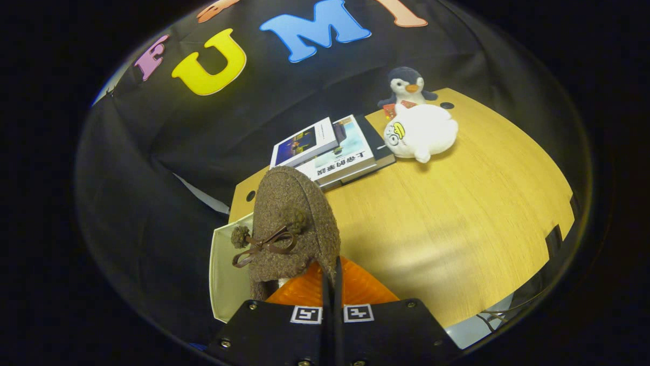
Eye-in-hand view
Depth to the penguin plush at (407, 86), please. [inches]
Roughly 14.7 in.
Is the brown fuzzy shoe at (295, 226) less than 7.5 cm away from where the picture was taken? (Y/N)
N
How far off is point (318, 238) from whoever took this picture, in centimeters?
About 12.8 cm from the camera.
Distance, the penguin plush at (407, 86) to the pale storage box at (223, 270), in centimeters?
Around 70.0 cm, point to point.
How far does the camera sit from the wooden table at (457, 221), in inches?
It's 11.0 in away.
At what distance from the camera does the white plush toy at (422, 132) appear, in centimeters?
Around 35.3 cm.
